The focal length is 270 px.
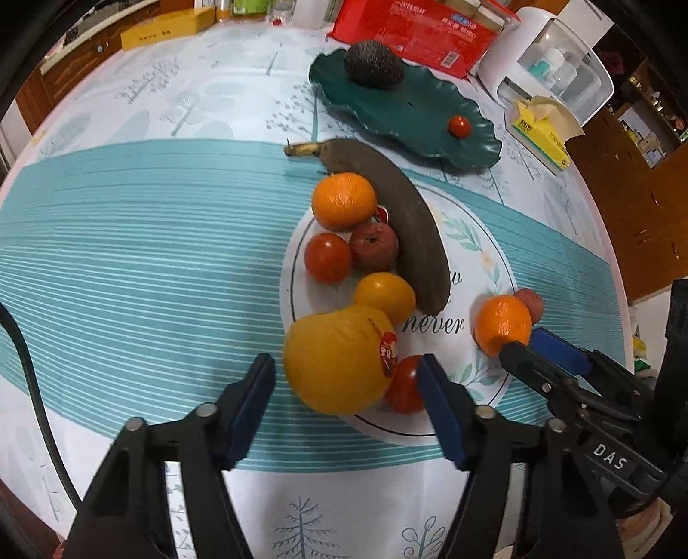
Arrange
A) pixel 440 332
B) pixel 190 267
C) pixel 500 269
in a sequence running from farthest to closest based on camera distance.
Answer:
pixel 500 269 → pixel 440 332 → pixel 190 267

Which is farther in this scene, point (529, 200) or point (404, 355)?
point (529, 200)

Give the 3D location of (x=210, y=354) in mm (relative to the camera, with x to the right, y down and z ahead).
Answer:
(-72, 34, 129)

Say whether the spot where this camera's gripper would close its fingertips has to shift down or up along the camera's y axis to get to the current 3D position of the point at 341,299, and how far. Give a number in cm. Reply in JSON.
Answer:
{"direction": "up", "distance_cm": 3.0}

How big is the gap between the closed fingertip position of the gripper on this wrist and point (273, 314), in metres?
0.047

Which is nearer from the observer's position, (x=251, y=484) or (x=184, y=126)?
(x=251, y=484)

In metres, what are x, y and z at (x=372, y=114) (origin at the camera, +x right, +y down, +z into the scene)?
(0.030, -0.178, 0.223)

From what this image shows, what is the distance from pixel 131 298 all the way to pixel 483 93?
25.07 inches

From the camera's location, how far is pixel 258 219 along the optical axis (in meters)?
0.160

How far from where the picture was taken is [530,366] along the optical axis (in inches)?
4.54

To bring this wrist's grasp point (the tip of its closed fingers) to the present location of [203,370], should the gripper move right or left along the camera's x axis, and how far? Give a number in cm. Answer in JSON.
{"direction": "left", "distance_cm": 7.5}

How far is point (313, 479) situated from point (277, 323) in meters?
0.093

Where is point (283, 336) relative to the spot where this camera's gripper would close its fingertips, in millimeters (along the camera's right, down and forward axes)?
(-33, -10, 13)

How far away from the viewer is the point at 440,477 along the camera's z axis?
0.137 meters

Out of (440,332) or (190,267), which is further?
(440,332)

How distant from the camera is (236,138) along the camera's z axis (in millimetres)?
177

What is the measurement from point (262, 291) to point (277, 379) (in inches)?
1.99

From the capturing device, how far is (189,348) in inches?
4.97

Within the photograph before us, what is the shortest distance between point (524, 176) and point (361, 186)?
30.5 cm

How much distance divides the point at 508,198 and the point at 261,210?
0.265 metres

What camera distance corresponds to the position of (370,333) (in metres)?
0.104

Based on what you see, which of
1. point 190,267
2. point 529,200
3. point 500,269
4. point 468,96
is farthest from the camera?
point 468,96

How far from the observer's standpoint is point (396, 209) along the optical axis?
0.157m

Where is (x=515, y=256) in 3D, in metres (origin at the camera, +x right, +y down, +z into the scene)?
(0.171, -0.034, 0.219)

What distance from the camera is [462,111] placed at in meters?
0.272

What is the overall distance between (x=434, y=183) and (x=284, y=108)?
15.7cm

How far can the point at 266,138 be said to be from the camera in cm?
18.4
